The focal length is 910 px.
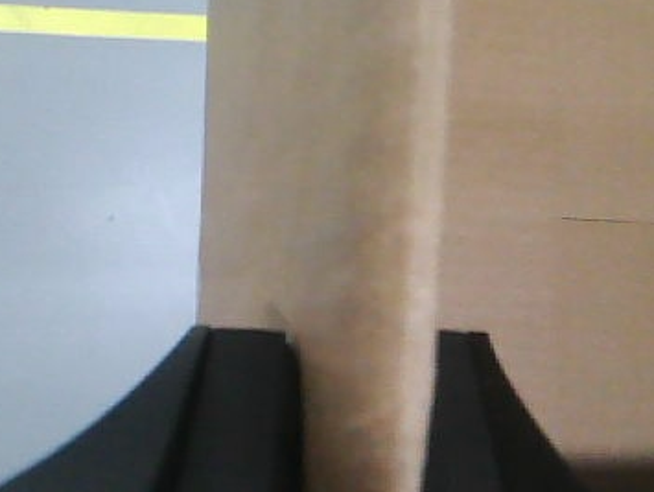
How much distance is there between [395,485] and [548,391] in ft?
0.890

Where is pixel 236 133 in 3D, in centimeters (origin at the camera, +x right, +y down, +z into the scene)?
(-1.6, -2.0, 16.3)

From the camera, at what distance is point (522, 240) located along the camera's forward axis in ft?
1.133

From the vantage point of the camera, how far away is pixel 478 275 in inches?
13.40

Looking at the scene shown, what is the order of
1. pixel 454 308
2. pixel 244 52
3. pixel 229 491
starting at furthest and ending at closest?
pixel 454 308 → pixel 244 52 → pixel 229 491

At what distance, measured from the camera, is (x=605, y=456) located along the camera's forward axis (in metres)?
0.340

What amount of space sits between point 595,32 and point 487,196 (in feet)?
0.255

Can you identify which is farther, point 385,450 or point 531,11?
point 531,11

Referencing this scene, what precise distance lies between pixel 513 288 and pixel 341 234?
10.33 inches

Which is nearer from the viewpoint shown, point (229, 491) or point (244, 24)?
point (229, 491)

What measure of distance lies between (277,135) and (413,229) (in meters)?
0.046

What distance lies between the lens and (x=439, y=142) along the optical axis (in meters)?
0.082

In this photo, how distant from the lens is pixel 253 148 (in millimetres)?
142

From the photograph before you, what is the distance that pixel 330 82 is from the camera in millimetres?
96

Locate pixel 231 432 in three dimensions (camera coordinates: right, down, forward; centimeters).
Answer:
(-0.9, 1.8, 9.0)

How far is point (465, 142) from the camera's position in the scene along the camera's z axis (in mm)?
343

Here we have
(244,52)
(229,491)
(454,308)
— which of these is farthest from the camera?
(454,308)

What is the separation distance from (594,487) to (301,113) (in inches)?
10.71

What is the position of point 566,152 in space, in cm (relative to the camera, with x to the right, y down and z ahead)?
(9.2, -3.6, 35.1)

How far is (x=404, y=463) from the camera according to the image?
3.23 inches

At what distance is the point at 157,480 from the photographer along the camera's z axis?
7.8 cm

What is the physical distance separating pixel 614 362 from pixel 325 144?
27.4 centimetres

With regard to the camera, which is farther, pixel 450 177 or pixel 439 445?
pixel 450 177
